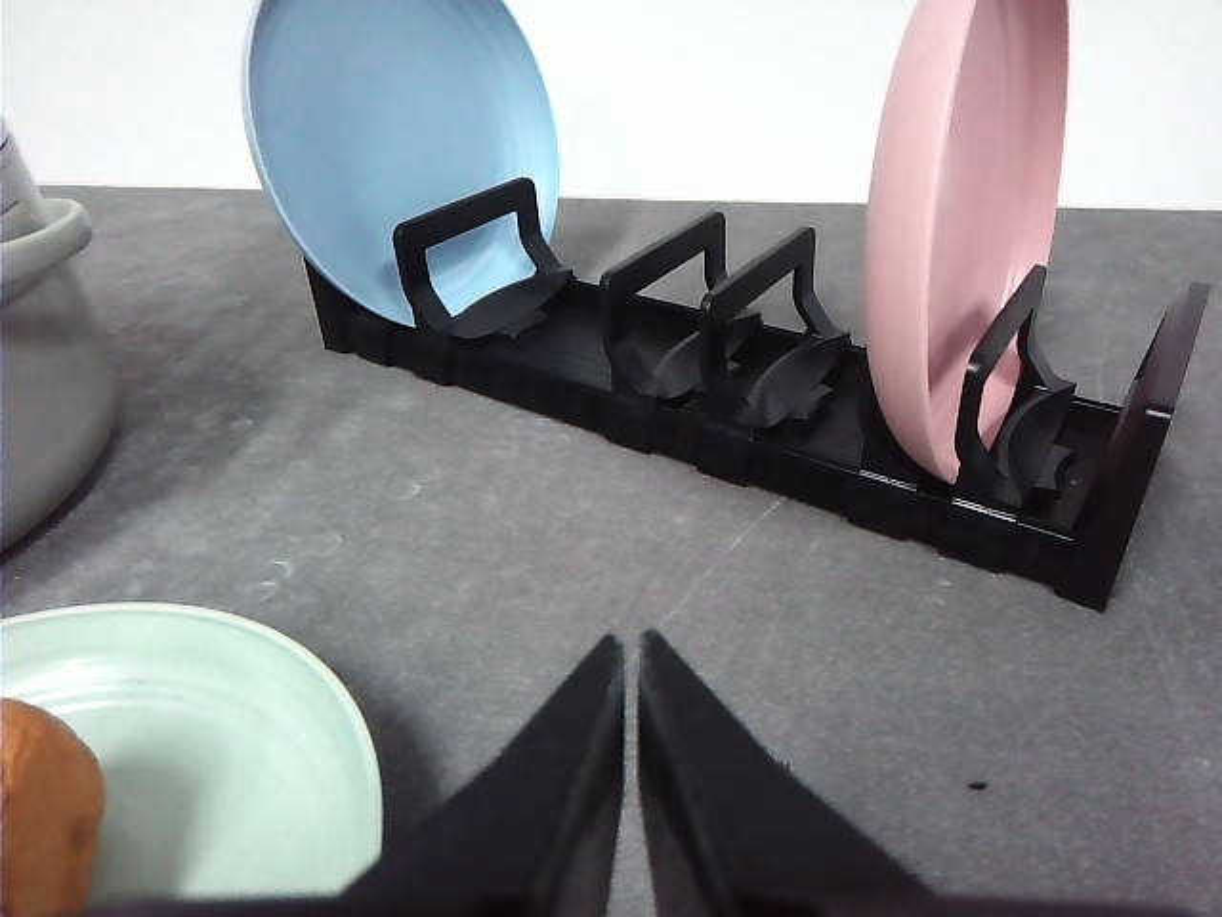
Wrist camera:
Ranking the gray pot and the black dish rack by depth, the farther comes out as the black dish rack.
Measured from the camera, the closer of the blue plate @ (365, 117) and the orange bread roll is the orange bread roll.
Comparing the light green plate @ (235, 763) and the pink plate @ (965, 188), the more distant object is the pink plate.
